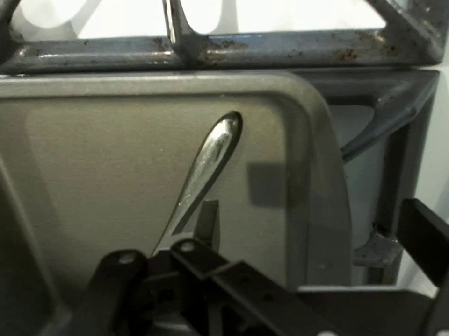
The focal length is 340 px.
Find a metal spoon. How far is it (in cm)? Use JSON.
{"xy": [209, 159], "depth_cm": 18.7}
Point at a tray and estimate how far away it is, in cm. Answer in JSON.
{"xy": [99, 187], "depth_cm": 21.1}
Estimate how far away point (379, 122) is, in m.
0.178
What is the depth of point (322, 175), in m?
0.132
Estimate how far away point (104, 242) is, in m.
0.233
